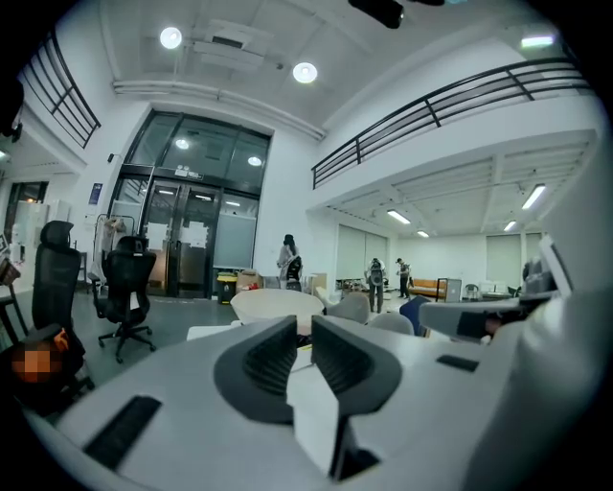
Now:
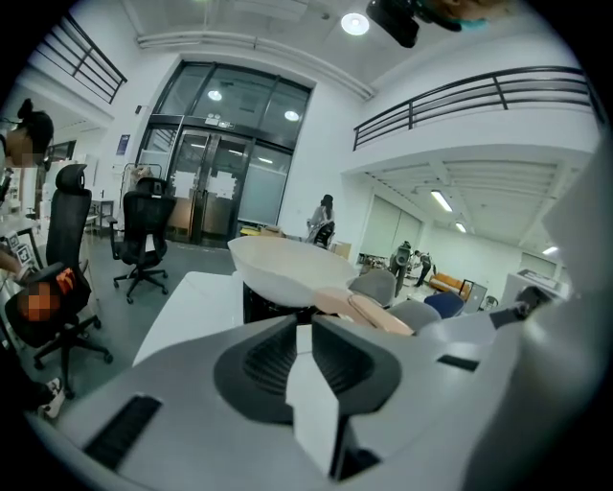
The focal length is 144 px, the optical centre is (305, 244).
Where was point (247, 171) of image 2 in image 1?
[218, 219]
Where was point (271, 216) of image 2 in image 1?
[245, 259]
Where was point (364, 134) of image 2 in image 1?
[321, 173]
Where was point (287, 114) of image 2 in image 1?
[251, 160]
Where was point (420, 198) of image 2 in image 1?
[379, 219]
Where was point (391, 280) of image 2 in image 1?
[365, 301]
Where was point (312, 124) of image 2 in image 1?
[274, 169]
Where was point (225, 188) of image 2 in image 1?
[198, 237]
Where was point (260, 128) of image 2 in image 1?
[226, 178]
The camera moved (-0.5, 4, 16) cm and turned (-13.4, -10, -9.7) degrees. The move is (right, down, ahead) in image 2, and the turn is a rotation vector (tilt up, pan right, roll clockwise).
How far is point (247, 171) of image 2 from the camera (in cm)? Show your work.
In image 1: (218, 219)
Lens distortion: too large to triangulate
Depth ~ 269.8 cm
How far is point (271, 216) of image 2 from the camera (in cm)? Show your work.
In image 1: (245, 259)
Lens distortion: small
Without the rotation = (245, 259) rotated by (13.4, 10, 9.7) degrees = (274, 217)
Shift in x = 274 - 271 = 3 px, too small to triangulate
Depth ~ 312.9 cm
